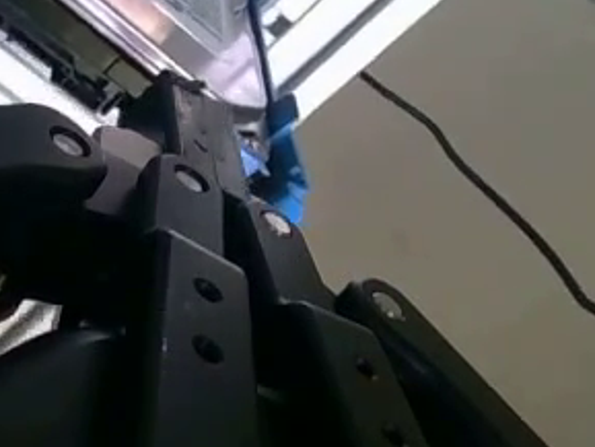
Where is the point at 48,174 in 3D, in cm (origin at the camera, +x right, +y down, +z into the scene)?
(-3.1, -0.6, 9.9)

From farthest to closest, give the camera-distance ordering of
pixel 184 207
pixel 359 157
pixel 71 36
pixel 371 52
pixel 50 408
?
pixel 359 157, pixel 371 52, pixel 71 36, pixel 184 207, pixel 50 408

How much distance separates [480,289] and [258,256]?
1.485 m

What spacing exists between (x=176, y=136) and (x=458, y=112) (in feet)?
3.902

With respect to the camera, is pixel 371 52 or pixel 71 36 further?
pixel 371 52

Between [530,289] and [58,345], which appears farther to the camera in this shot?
[530,289]

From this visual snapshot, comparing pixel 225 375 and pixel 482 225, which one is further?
pixel 482 225

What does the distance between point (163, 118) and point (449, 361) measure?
64mm

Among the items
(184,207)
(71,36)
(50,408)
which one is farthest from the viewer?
(71,36)

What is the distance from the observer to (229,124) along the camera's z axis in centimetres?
15.2

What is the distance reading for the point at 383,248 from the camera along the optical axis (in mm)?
1447

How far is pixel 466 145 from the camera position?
1.325 meters

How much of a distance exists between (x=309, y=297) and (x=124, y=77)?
77 mm

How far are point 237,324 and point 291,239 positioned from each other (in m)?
0.034

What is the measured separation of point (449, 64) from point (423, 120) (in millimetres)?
96

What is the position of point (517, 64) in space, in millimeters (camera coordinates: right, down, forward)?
(317, -234, 1248)

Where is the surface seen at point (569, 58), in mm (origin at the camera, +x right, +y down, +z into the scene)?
(391, -243, 1253)

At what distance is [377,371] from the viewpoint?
9.9cm

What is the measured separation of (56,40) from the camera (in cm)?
15.8

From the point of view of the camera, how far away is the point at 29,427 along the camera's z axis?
0.241 feet

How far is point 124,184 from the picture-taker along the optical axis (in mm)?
117

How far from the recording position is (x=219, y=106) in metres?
0.156

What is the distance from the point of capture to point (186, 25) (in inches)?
7.41
